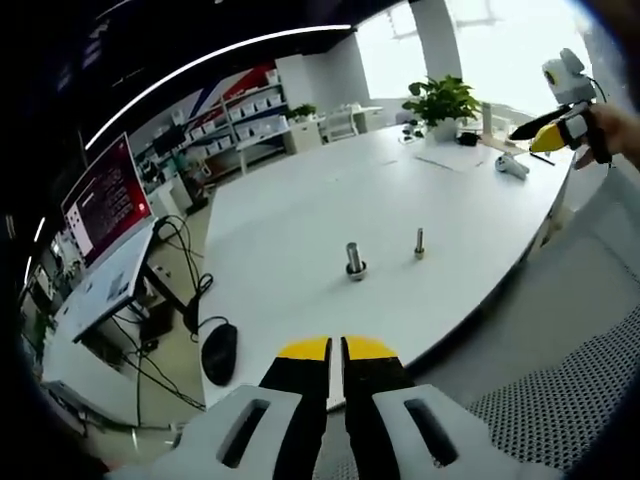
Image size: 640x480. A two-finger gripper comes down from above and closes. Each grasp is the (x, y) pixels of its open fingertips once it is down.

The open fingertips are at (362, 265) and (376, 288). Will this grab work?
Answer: No

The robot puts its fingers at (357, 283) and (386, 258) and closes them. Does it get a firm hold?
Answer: No

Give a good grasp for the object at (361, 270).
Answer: [[338, 260], [371, 260]]

